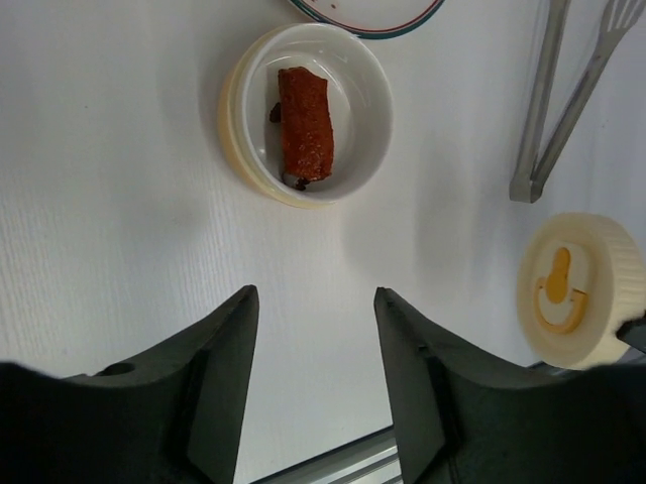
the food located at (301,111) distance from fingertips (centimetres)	15
